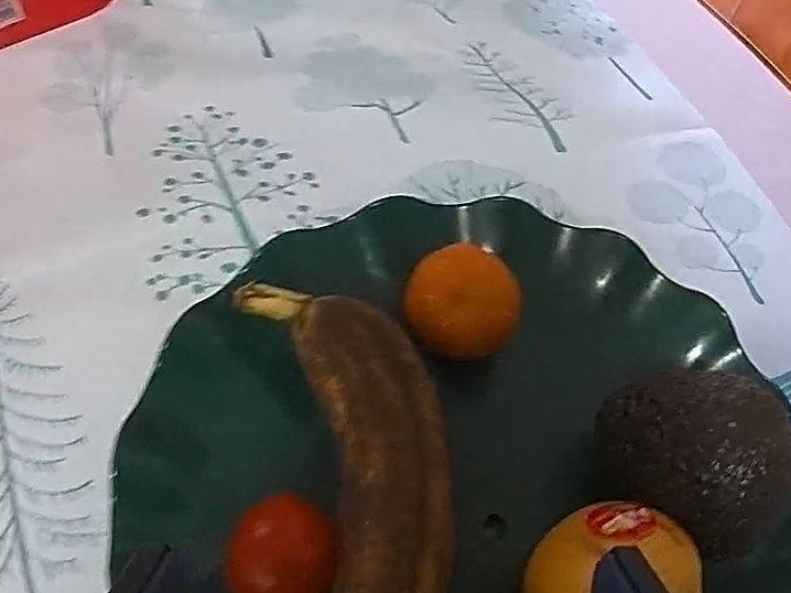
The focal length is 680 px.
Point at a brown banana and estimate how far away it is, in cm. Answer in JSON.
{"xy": [369, 378], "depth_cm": 20.2}
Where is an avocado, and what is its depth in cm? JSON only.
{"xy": [700, 443], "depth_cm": 18.6}
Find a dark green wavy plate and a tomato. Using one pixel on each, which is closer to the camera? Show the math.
Dark green wavy plate: at (221, 428), depth ≈ 21.2 cm
Tomato: at (283, 542), depth ≈ 18.6 cm
Depths: 18.6 < 21.2
Closer to the camera: tomato
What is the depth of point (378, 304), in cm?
24.1
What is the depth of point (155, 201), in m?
0.276
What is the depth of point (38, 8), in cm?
31.6
